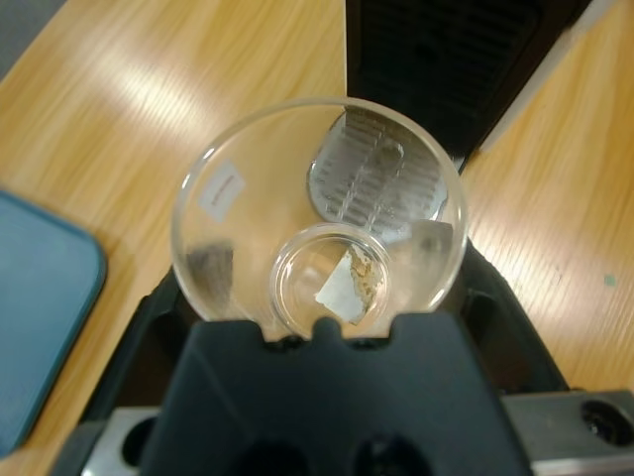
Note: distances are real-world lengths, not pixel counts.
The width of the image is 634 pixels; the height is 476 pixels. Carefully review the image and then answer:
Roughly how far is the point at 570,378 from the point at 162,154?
318 millimetres

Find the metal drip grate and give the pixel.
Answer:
[376, 178]

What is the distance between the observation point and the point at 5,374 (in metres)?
0.20

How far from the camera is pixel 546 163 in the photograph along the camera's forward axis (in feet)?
0.66

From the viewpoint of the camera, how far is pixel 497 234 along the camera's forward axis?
7.67 inches

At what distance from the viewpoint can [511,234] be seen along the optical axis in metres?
0.19

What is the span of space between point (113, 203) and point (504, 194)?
0.28 meters

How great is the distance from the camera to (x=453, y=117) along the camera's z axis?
16.0 cm

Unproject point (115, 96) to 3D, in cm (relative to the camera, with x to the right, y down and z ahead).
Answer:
(-17.6, -13.6, 24.6)

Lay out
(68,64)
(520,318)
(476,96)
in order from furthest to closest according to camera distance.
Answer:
(68,64) > (476,96) > (520,318)

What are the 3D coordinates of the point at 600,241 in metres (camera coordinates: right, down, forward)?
(0.180, -0.010, 0.188)

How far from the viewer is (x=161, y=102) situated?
24.0cm

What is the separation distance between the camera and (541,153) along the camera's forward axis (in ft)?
0.67

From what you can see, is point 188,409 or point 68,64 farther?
point 68,64

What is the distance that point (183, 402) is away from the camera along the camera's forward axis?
0.05 m

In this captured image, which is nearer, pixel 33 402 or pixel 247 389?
pixel 247 389

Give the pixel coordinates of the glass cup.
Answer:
[317, 229]

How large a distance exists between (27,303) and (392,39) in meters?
0.29

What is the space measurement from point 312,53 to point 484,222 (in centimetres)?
18.8
